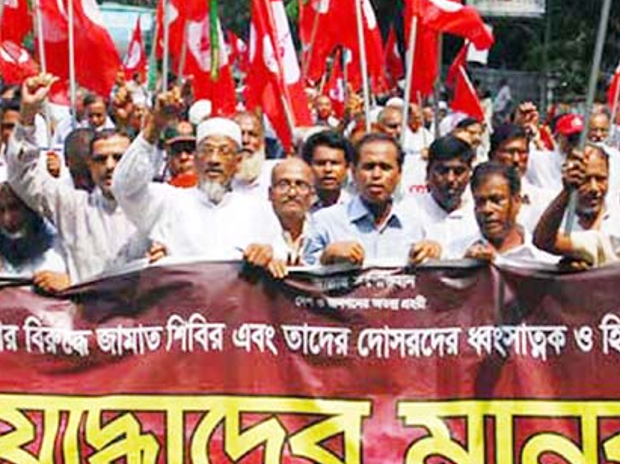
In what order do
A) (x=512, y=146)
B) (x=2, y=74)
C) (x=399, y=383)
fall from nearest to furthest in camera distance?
(x=399, y=383), (x=512, y=146), (x=2, y=74)

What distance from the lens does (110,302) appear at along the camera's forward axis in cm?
567

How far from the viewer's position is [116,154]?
683 cm

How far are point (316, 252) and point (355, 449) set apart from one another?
1.09 meters

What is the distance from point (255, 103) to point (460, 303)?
227 inches

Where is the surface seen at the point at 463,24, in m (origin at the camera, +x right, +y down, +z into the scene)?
(0.84, -1.13, 10.15)

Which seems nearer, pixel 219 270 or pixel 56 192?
pixel 219 270

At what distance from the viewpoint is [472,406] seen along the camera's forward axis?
5.46 m

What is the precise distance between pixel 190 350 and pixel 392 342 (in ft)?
1.99

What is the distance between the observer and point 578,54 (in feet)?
100.0

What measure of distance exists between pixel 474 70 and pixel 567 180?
26.9 m

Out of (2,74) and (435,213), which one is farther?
(2,74)

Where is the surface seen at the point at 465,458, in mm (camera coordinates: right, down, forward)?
(452, 660, 5432)

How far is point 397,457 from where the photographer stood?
5466mm

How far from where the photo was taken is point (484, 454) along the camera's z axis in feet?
17.8

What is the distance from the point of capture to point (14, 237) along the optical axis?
21.6 ft

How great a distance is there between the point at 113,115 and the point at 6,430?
188 inches

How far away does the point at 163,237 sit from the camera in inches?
256

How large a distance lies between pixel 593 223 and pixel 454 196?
0.55 meters

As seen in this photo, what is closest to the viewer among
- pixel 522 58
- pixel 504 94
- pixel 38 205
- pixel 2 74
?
pixel 38 205

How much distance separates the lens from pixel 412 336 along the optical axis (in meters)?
5.52

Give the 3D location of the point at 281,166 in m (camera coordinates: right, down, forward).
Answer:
(-0.10, -0.23, 6.43)

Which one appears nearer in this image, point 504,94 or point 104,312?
point 104,312
